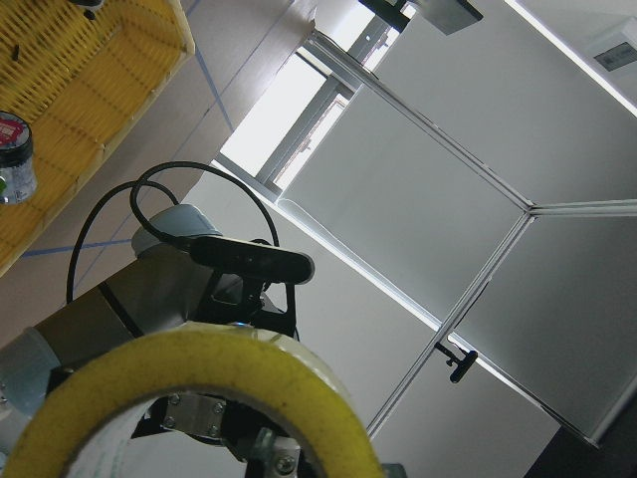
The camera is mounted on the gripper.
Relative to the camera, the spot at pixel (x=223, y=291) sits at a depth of 34.3 centimeters.
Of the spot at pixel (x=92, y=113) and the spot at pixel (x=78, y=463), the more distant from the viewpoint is the spot at pixel (x=92, y=113).
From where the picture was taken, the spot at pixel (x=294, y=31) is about 117.4 centimeters away.
